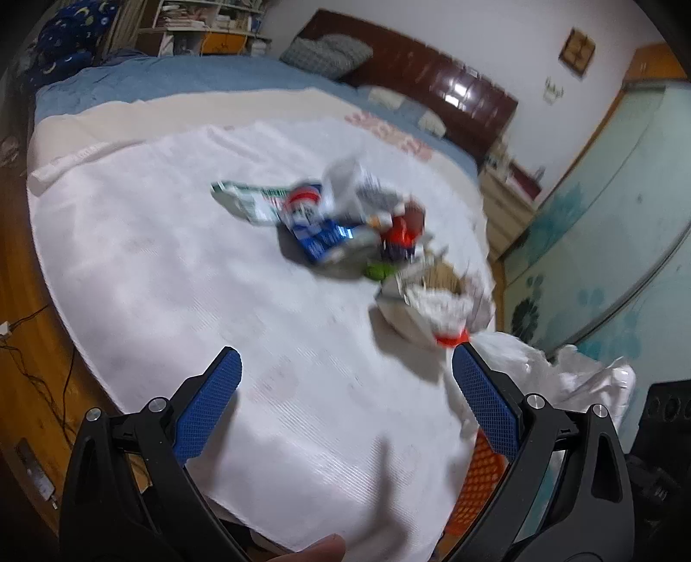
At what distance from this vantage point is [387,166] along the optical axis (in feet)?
2.082

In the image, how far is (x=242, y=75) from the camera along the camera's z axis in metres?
0.834

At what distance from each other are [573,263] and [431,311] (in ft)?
4.341

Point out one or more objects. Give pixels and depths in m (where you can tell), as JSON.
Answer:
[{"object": "floor", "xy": [30, 346]}, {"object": "white sheet", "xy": [172, 281], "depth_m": 0.164}]

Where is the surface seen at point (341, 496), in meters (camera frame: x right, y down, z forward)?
(-0.003, 0.136, 0.127)

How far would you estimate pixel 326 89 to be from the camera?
1130mm

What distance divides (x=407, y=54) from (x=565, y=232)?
1.680 meters

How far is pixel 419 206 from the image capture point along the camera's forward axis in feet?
0.905

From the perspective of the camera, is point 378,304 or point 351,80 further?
point 351,80

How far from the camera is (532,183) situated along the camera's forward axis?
60.99 inches

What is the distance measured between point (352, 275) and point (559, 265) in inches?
55.91

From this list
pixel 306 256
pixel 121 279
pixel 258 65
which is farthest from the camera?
pixel 258 65

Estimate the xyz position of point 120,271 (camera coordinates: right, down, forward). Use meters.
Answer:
(-0.165, -0.006, 0.143)

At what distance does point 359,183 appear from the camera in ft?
0.680

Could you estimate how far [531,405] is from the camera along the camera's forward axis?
0.206ft

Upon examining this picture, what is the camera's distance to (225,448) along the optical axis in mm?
115

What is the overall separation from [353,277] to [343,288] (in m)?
0.020

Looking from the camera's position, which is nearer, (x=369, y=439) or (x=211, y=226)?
(x=369, y=439)
